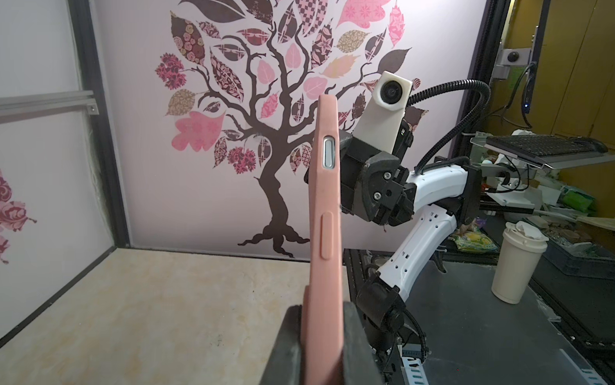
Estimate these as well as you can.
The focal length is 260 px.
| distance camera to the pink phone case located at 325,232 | 0.086 m. |
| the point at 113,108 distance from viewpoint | 0.754 m. |
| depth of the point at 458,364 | 0.556 m. |
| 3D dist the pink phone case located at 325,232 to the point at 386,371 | 0.557 m. |
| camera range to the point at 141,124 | 0.767 m. |
